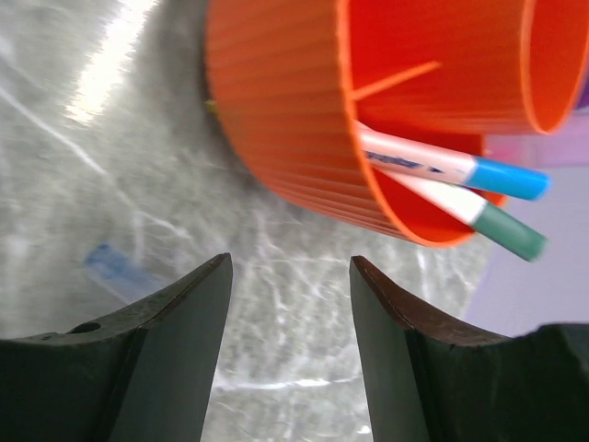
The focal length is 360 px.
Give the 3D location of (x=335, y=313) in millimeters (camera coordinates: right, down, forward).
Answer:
(24, 68, 259)

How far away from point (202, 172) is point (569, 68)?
0.518 feet

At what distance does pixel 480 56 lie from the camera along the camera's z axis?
0.337 feet

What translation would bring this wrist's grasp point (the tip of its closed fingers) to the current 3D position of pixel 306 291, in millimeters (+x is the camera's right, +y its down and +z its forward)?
(9, 29, 88)

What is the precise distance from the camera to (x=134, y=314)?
8.6cm

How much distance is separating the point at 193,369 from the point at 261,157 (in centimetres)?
7.8

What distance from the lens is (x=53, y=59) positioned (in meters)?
0.133

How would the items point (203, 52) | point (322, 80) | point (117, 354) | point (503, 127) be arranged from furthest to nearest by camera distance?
point (203, 52)
point (503, 127)
point (322, 80)
point (117, 354)

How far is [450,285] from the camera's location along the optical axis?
1.154ft

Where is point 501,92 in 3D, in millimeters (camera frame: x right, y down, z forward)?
(58, -37, 105)

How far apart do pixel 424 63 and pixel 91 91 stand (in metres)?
0.125

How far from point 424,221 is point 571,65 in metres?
0.078

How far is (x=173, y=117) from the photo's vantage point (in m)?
0.163

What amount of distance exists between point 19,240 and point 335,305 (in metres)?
0.186

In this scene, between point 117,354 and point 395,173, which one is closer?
point 117,354

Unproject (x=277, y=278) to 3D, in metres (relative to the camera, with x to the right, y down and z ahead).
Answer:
(-0.015, 0.036, 0.220)

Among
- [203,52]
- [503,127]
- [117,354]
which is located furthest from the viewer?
[203,52]

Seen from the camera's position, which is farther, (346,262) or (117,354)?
(346,262)

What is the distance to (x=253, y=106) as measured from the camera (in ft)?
0.402

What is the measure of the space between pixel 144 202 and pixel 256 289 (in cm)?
8.2

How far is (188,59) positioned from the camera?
0.528 feet

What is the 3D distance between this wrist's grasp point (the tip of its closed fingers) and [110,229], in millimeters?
80

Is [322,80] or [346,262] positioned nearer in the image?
[322,80]

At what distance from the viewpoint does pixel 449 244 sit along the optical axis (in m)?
0.141

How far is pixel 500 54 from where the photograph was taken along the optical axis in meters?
0.099

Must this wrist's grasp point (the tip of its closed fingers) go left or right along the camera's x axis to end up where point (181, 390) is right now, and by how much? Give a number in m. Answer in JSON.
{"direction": "left", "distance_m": 0.026}

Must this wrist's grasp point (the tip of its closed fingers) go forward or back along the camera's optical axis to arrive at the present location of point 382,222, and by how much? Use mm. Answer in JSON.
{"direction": "back", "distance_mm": 31}
